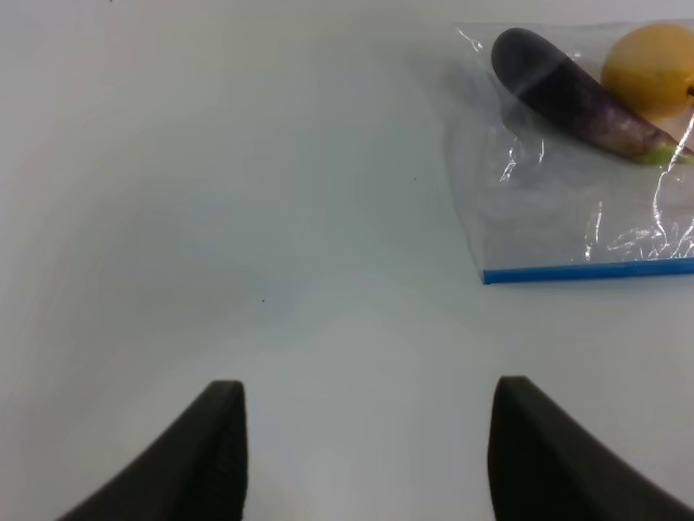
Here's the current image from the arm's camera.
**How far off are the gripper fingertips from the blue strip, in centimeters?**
33.0 cm.

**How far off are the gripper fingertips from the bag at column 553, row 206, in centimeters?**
33.7 cm.

